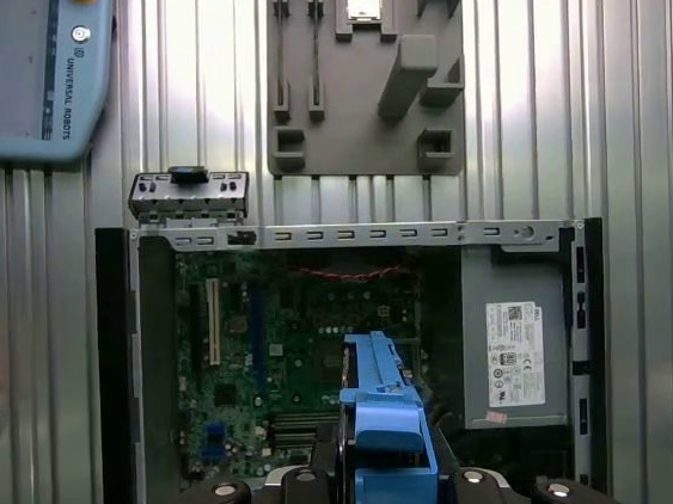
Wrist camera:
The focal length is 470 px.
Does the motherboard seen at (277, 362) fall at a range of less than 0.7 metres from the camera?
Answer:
Yes
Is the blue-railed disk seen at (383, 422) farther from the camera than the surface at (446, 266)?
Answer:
No
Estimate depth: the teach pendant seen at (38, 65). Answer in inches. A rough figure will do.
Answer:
18 inches.
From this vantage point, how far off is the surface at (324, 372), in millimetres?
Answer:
I'd say 482 millimetres.
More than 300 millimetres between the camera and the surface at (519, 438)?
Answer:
Yes
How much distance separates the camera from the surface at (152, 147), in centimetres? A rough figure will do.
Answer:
I'd say 50 centimetres.
